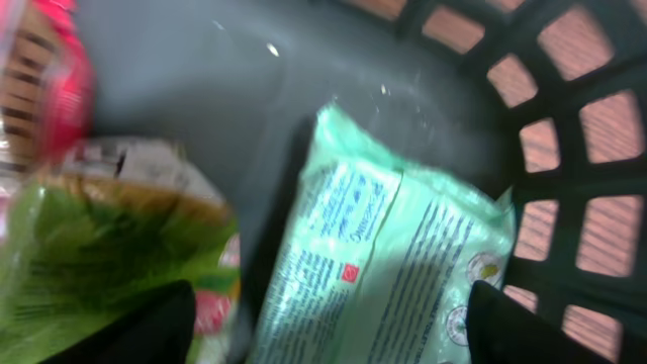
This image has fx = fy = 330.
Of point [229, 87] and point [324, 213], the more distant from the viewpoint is point [229, 87].
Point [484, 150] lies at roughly 12.7 cm from the camera.
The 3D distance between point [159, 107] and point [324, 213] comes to 7.5 cm.
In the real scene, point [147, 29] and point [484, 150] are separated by 13.7 cm, point to point.
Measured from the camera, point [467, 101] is 12.8 cm away.
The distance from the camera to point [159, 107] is 12.1 cm.
